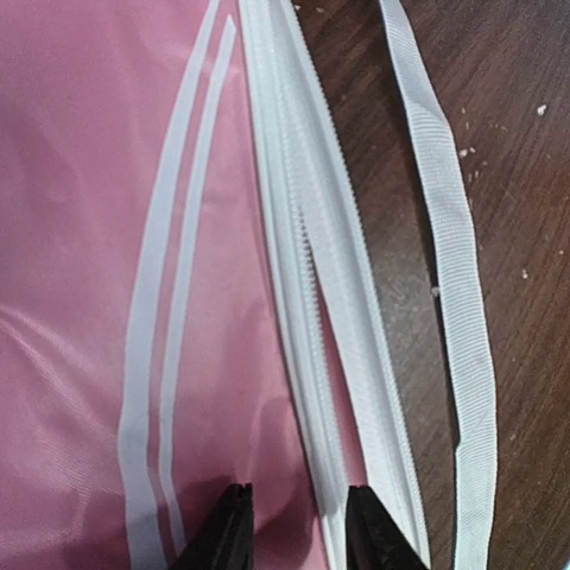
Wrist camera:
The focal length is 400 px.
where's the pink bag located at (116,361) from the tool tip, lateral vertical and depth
4.1 centimetres to the left, then 3.9 centimetres up, then 0.7 centimetres forward
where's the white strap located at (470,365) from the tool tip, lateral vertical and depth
5.5 centimetres to the right, then 1.7 centimetres up, then 3.8 centimetres forward
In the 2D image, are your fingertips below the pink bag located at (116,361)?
yes
